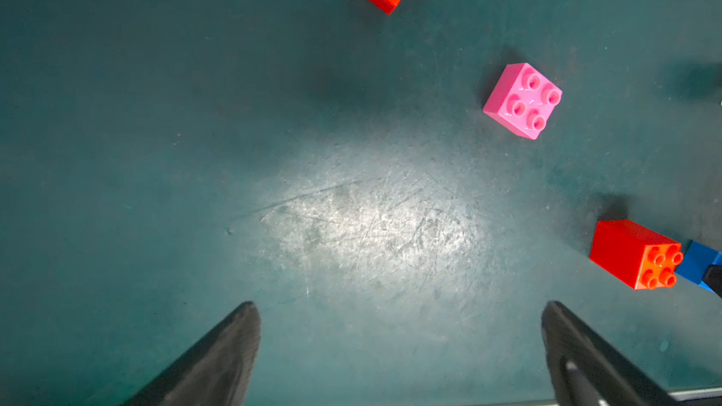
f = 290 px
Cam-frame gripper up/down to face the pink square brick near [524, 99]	Up.
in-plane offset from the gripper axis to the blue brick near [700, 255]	10 in right; 3 in down.
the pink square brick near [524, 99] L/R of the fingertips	Right.
